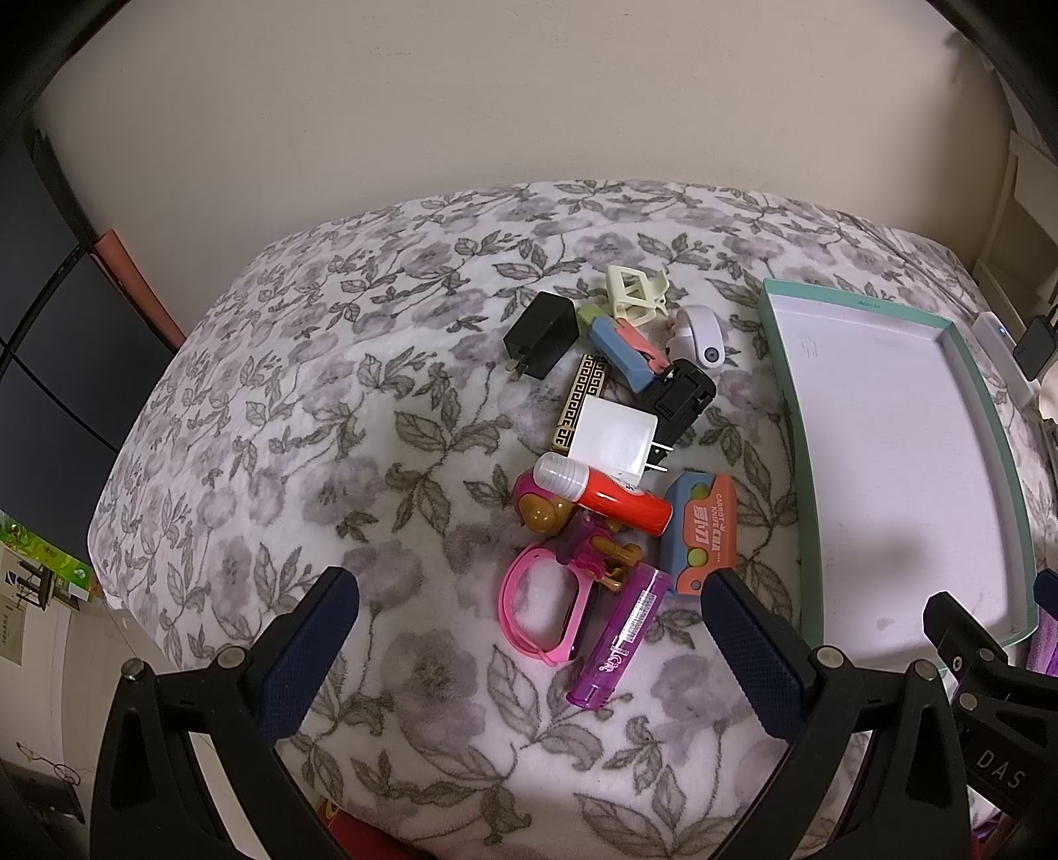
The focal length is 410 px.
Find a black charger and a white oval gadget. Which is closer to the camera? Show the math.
Black charger: pixel (539, 334), depth ≈ 26.5 cm
White oval gadget: pixel (700, 334), depth ≈ 22.9 cm
Compare the depths: 22.9 < 26.5
Answer: white oval gadget
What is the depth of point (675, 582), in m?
0.185
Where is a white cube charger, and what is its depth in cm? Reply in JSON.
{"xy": [614, 436], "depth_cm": 20.8}
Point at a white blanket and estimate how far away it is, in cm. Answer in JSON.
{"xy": [317, 423], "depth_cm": 31.7}
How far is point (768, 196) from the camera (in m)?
0.379
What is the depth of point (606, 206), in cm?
41.0
